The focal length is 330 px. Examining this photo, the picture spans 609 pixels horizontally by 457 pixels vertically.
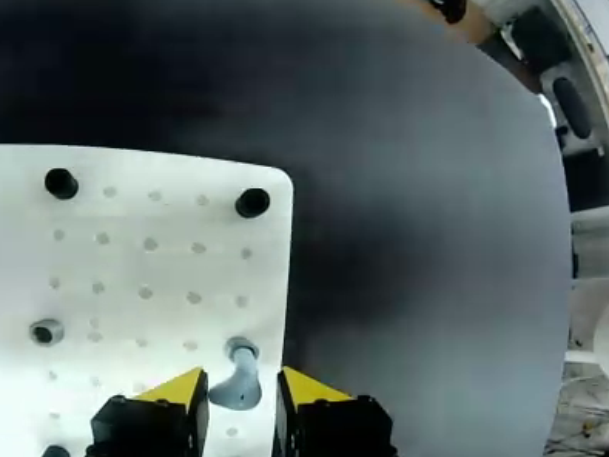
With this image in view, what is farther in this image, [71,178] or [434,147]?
[434,147]

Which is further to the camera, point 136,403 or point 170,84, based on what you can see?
point 170,84

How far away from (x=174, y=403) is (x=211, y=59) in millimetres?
158

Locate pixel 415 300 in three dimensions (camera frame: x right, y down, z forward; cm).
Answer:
(6.5, 4.0, 17.8)

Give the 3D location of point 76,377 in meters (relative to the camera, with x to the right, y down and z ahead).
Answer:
(-0.091, 0.060, 0.099)

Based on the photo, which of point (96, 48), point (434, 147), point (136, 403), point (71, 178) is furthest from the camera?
point (434, 147)

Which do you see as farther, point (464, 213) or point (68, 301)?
point (464, 213)

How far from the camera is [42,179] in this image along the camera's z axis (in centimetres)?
10.5

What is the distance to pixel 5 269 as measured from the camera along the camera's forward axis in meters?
0.092

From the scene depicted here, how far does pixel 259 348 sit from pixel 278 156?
8.9cm

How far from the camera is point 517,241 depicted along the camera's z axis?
0.781ft

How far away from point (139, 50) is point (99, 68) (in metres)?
0.023

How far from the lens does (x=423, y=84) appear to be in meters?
0.214

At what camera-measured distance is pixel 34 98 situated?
0.362 ft

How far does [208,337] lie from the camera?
0.125 metres

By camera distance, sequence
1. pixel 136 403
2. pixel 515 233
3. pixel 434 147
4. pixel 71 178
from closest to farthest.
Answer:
pixel 136 403 → pixel 71 178 → pixel 434 147 → pixel 515 233

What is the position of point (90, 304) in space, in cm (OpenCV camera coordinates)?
(-8.4, 3.0, 10.7)

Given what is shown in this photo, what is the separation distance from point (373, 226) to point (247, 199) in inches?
2.93

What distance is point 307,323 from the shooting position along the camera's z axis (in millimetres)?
149

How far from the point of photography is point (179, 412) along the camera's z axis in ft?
0.234

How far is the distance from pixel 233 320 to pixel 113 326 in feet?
0.166

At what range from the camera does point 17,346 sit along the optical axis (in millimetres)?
90

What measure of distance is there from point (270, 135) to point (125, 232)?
8.2 cm
